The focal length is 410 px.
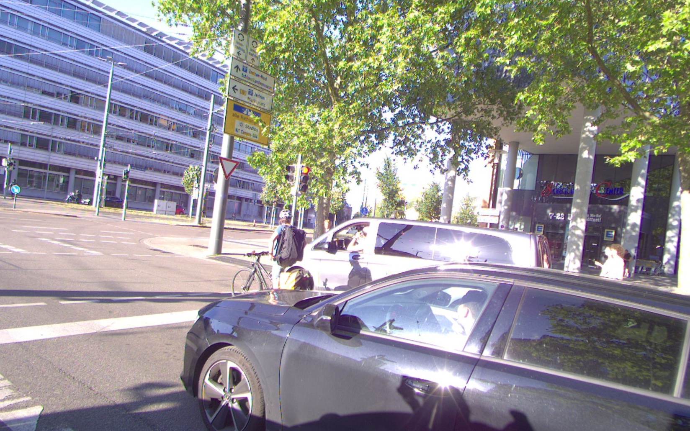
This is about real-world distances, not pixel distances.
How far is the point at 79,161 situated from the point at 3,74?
11769 millimetres

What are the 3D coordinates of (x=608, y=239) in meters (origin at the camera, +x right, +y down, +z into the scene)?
(19.58, 1.76, 30.30)

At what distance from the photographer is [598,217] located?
102ft

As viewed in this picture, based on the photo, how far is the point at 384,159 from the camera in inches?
1520

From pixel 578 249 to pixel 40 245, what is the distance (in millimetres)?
24050

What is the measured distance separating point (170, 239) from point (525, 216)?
31.3 metres

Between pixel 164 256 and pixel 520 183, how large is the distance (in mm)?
35485

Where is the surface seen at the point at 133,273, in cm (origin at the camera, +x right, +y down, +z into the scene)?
(-473, 126, 926)

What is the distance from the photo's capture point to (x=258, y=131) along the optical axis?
15.6m

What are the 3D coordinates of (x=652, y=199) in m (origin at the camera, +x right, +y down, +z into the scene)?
(24.82, -1.23, 33.13)

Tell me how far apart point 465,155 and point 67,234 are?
17.2 meters

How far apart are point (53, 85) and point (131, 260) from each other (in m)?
54.2

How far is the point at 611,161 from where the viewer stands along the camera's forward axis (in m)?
11.5

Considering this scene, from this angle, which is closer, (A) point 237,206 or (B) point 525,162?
(B) point 525,162

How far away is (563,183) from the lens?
1622 inches

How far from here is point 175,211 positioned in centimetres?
4764

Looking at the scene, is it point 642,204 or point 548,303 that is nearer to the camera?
point 548,303

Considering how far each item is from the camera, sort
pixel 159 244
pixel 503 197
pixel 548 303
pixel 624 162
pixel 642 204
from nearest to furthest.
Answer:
pixel 548 303 < pixel 624 162 < pixel 159 244 < pixel 642 204 < pixel 503 197

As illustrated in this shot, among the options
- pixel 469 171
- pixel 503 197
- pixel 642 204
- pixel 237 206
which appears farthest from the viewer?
pixel 237 206

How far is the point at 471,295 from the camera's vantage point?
2.42 m

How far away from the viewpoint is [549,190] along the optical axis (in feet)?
116

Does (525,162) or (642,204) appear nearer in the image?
(642,204)

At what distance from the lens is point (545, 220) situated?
3436 centimetres
